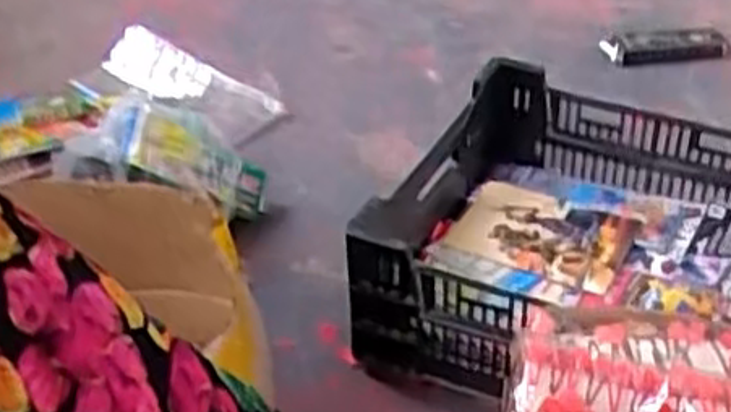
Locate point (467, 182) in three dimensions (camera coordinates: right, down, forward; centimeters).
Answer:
(13.5, -3.1, 135.7)

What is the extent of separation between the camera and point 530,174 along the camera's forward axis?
4.440ft

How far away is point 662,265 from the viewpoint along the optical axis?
1.163 metres

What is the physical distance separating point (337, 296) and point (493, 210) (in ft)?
0.718

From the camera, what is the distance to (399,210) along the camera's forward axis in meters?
1.184

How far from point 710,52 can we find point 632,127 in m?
0.528

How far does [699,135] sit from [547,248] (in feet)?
0.792

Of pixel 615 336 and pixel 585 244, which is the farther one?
pixel 585 244

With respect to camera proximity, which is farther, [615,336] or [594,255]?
[594,255]

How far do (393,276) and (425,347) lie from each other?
9.8 cm

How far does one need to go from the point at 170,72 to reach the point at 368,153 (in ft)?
1.374

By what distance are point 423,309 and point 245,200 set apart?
1.363 ft

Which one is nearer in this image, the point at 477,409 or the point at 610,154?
the point at 477,409

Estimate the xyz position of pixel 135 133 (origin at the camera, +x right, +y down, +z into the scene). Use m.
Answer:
(-0.275, -0.085, 1.291)

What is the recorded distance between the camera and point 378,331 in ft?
3.647

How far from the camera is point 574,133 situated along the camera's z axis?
4.133ft

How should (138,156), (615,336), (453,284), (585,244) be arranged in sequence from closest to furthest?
(615,336)
(453,284)
(585,244)
(138,156)

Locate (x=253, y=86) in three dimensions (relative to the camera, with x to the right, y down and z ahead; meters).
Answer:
(-0.169, -0.181, 1.626)

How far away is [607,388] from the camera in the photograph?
2.574 ft

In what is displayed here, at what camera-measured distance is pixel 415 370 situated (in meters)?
1.117

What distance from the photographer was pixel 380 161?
1529 millimetres

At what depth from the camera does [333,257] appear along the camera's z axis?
1308 mm

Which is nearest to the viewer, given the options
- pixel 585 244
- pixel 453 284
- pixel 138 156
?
pixel 453 284
